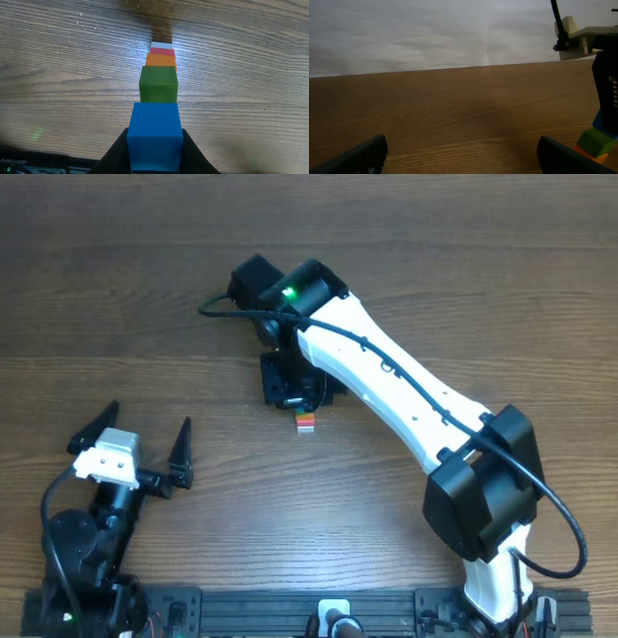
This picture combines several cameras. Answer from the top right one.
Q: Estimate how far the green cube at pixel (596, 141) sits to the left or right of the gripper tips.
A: 0.180 metres right
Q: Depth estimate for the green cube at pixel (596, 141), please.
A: 0.208 metres
